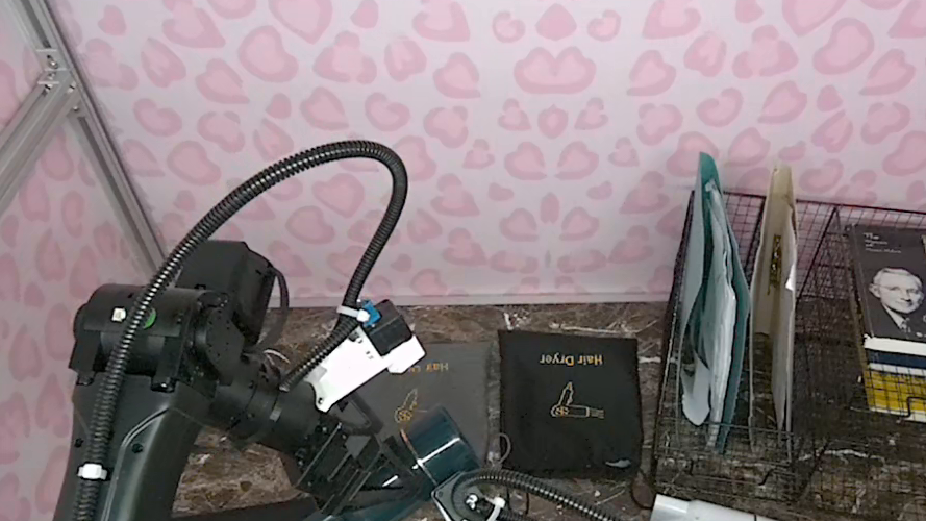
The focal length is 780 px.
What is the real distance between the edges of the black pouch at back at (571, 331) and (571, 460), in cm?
21.1
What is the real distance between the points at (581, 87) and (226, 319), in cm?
66.5
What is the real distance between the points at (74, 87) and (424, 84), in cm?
42.5
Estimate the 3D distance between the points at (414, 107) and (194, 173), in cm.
33.2
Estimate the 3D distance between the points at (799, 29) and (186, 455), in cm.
86.3
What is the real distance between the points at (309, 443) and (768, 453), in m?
0.69
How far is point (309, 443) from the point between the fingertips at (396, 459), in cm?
10.3
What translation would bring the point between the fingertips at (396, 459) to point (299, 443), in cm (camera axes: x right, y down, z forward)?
-6.0, -2.2, -8.7
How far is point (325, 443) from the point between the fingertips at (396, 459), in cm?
11.1
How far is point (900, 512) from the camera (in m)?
0.99
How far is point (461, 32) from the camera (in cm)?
95.4
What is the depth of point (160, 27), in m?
0.93
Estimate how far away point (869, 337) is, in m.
0.89
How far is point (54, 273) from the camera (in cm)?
97.2
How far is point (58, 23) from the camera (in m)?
0.91
